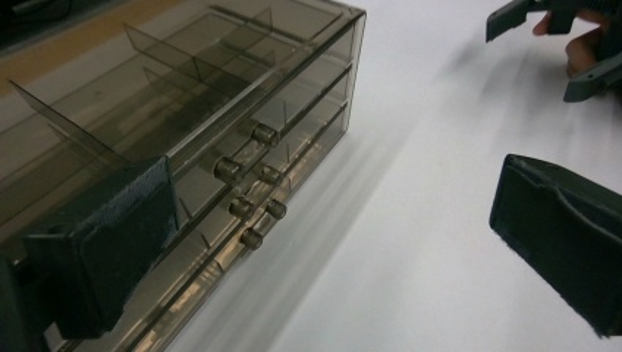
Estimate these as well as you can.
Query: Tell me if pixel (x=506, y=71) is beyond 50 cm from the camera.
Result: No.
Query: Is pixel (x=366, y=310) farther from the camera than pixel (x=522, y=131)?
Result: No.
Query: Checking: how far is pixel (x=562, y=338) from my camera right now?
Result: 18.4 cm.
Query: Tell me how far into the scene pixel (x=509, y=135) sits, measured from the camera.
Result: 28.0 cm.
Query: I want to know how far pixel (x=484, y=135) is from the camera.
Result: 27.9 cm.
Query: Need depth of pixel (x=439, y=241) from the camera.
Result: 21.8 cm.
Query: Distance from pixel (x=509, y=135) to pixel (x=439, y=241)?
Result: 13.4 cm.
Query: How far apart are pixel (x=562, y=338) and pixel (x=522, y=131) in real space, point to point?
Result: 17.3 cm.
